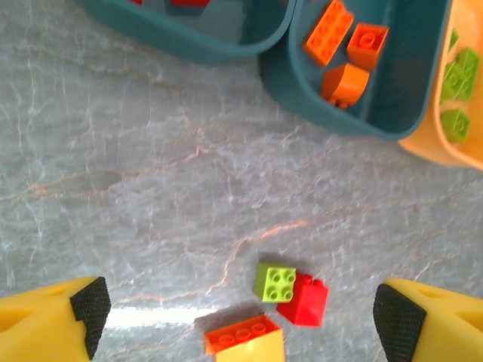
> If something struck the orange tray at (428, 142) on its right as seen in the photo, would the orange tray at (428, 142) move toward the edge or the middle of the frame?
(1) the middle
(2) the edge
1
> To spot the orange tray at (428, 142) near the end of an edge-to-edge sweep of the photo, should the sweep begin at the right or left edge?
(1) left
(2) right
1
